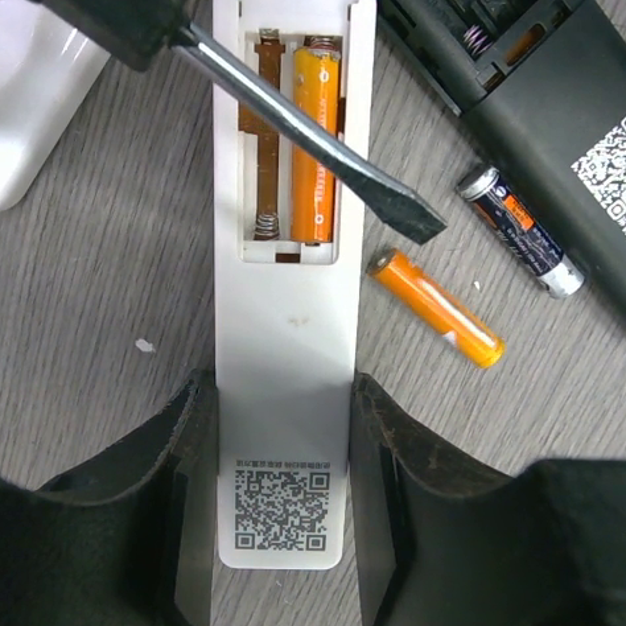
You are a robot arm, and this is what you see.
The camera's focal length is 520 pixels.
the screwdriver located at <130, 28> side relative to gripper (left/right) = left
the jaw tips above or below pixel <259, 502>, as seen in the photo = above
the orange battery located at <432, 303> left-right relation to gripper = right
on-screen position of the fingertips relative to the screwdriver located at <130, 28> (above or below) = below
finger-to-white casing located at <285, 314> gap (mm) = 32
